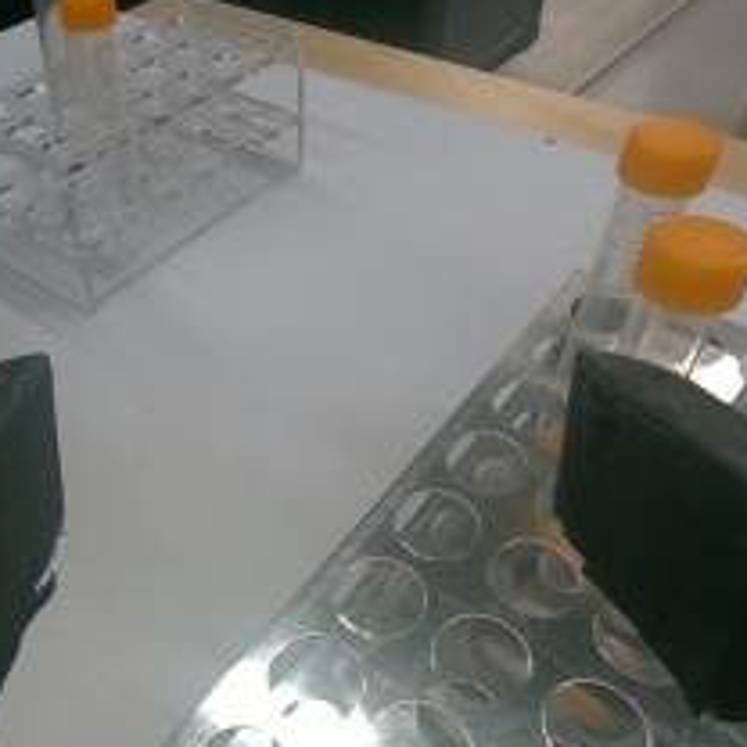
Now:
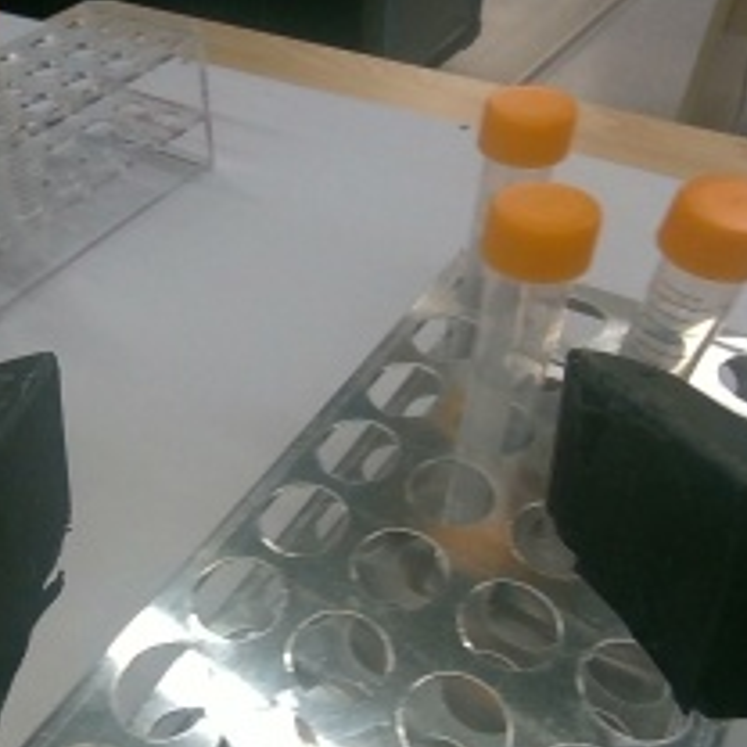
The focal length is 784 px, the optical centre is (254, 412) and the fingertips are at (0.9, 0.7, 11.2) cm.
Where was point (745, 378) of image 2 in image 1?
out of view
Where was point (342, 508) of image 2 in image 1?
[475, 516]
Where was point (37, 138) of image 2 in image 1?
[144, 136]
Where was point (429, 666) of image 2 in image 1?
[568, 673]
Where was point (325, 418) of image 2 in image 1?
[452, 428]
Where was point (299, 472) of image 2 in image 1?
[429, 479]
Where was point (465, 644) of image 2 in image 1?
[602, 654]
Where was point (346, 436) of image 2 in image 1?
[476, 447]
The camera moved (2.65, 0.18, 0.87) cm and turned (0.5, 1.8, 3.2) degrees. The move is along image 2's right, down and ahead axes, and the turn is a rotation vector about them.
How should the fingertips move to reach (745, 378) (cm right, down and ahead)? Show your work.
In image 1: out of view, so can't triangulate
Depth: about 18.9 cm
Right of the camera: about 12.0 cm
Down from the camera: about -0.8 cm
From the fingertips = (right, down, depth) - fingertips = (12.0, -0.8, 18.9) - (0.9, 0.7, 11.2) = (11.1, -1.5, 7.7) cm
If I closed now, would that point be between the fingertips? no
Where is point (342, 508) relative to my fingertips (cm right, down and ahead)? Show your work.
In image 1: (475, 516)
Lens distortion: small
With the camera's turn undone = (475, 516) rotated by (-0.5, -1.8, -3.2) degrees = (454, 510)
Shift in x = 454 - 342 = 112 px
Pixels from centre = 454 - 254 = 200 px
Depth = (focal length * move right - pixels from centre * move ahead) / shift = (784 * 2.65 - 200 * 0.87) / 112 = (2077.6 - 174) / 112 = 1903.6 / 112 = 17.0 cm
Right of the camera = (x - centre x) * depth / focal length = (342 - 254) * 17.0 / 784 = 1.9 cm
Down from the camera = (y - centre y) * depth / focal length = (508 - 412) * 17.0 / 784 = 2.1 cm
From the fingertips = (right, down, depth) - fingertips = (1.9, 2.1, 17.0) - (0.9, 0.7, 11.2) = (1.0, 1.4, 5.8) cm
If I closed now, would that point be between the fingertips? no
